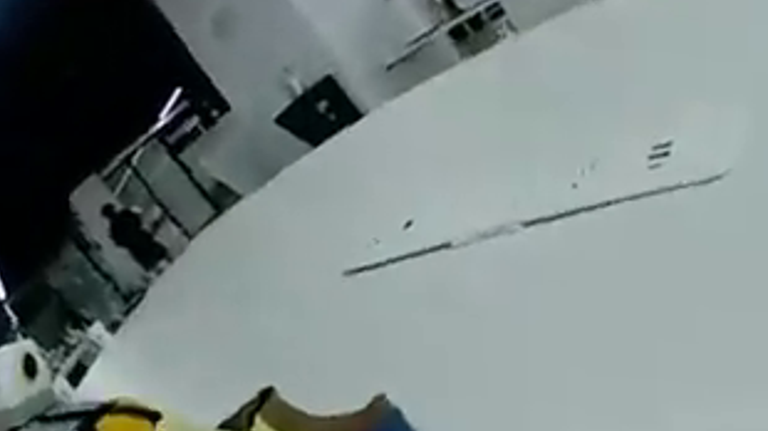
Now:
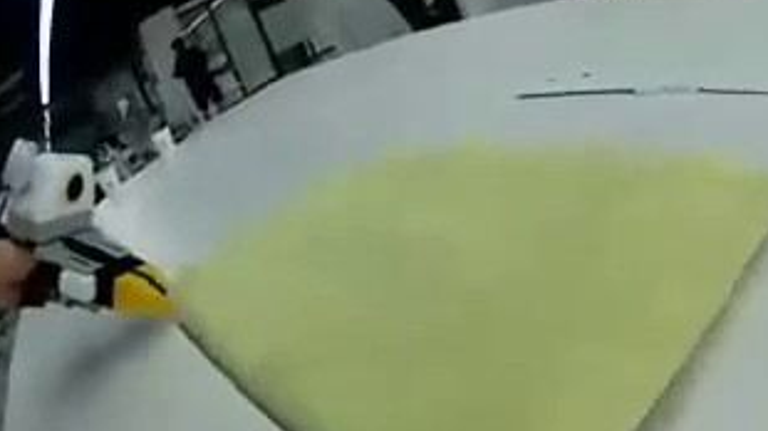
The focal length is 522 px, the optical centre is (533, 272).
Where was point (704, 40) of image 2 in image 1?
[551, 117]
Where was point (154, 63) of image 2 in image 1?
[94, 232]
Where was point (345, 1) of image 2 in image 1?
[244, 130]
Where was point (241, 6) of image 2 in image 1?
[161, 153]
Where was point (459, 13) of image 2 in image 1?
[356, 111]
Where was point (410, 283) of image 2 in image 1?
out of view
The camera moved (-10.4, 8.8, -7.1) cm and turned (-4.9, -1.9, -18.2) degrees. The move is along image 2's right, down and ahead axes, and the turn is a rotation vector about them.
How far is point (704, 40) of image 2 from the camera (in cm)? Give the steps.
Match in image 1: (551, 117)
Lens distortion: too large to triangulate
Depth ≈ 48.4 cm
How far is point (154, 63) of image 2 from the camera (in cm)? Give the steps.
Match in image 1: (94, 232)
Lens distortion: too large to triangulate
Depth ≈ 445.5 cm
